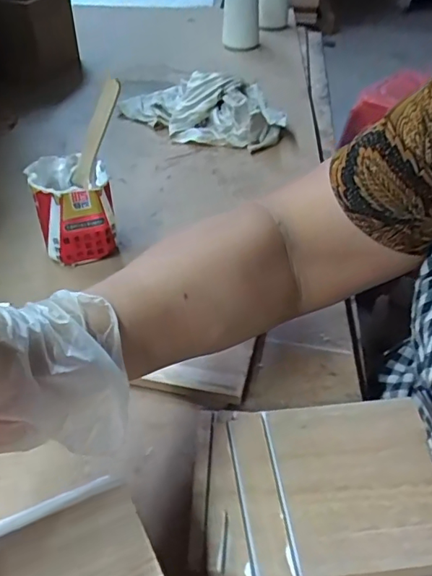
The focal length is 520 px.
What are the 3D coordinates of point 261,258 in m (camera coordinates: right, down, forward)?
(0.028, -0.018, 0.324)

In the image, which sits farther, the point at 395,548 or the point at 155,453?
the point at 155,453

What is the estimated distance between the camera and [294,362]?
39.2 cm

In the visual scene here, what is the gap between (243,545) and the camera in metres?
0.27

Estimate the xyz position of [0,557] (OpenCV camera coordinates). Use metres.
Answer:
(-0.098, 0.122, 0.227)

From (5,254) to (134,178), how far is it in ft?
0.61

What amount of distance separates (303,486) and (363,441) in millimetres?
50

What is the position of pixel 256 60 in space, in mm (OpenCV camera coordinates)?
(67, -385, 903)

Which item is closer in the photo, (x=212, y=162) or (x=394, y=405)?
(x=394, y=405)

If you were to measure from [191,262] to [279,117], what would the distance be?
43.4cm

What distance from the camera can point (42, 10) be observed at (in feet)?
2.76

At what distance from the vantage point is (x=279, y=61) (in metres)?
0.90

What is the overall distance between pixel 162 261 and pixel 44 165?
0.23m

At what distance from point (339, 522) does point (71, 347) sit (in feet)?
0.57

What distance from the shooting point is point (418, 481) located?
298 mm

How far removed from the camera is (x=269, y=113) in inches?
26.10

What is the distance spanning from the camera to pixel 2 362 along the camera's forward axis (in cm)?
19.1

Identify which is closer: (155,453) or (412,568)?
(412,568)

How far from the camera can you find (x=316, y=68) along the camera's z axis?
0.89m

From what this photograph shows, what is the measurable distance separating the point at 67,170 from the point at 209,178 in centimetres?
18.1

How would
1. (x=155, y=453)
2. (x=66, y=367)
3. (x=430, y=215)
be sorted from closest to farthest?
(x=66, y=367), (x=430, y=215), (x=155, y=453)

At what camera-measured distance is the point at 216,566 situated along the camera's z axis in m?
0.27

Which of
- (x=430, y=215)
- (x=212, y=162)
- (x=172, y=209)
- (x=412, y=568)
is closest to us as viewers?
(x=412, y=568)
